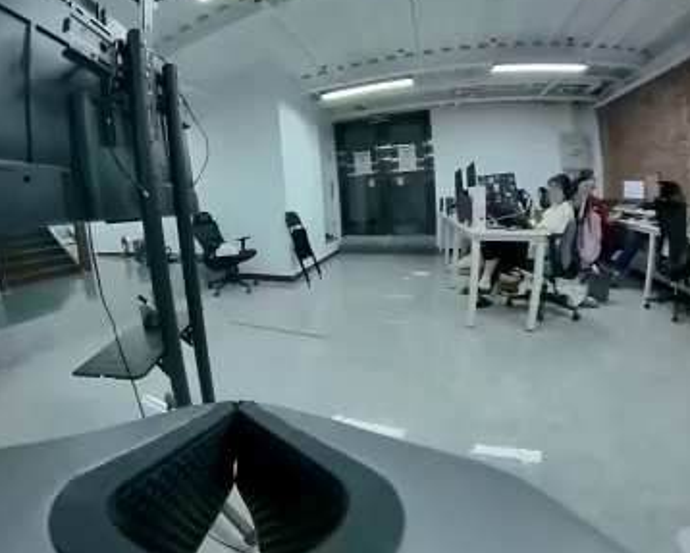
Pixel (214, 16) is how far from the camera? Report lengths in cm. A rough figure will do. 186 centimetres
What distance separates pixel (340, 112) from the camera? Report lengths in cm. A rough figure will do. 471 centimetres
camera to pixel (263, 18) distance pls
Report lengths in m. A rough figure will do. 2.11 metres
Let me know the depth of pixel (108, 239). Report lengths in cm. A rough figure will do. 443 centimetres
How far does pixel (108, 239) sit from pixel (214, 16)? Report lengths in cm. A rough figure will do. 472 centimetres
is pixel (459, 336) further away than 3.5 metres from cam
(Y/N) N
